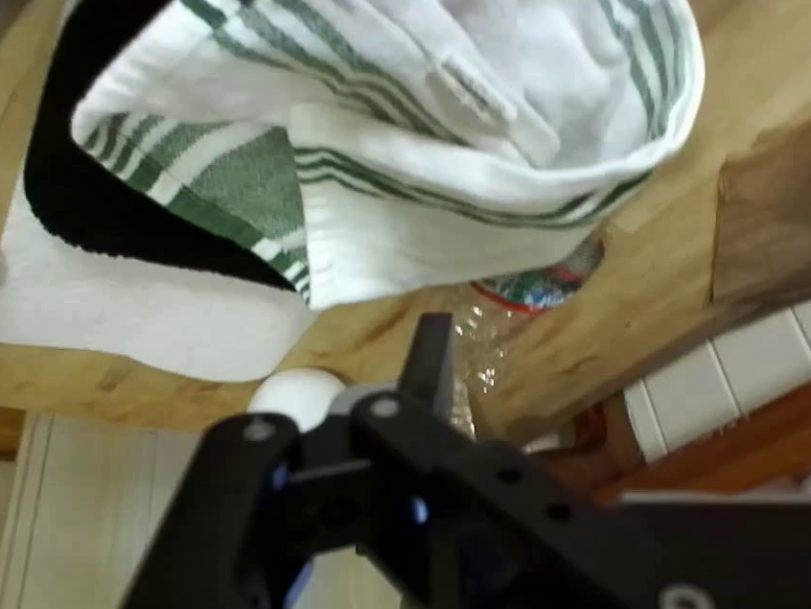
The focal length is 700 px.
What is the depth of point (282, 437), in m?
0.11
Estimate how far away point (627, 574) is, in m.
0.07
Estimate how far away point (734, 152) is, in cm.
41.4
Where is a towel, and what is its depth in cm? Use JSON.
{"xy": [392, 117], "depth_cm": 26.4}
